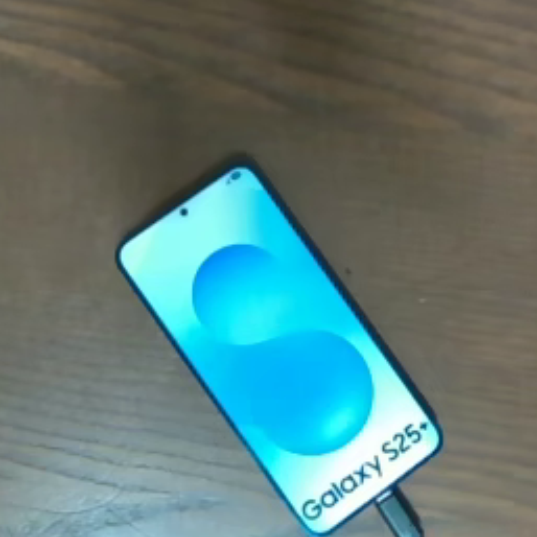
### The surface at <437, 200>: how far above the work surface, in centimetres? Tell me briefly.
It's 0.0 centimetres up.

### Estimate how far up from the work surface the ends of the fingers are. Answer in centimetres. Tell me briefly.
The tips are 21.1 centimetres up.

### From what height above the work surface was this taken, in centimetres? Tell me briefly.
The camera is at 30.8 centimetres.

